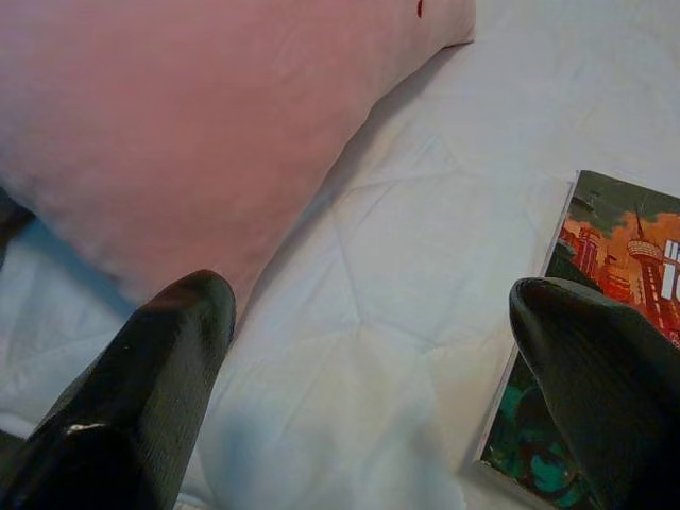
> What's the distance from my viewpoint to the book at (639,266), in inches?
About 8.7 in.
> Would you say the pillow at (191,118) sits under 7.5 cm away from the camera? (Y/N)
N.
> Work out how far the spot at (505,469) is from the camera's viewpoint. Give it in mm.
About 168 mm.
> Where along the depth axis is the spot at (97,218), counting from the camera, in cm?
About 15.5 cm.
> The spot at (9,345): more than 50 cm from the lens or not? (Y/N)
N.
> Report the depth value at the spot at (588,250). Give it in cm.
About 22.7 cm.
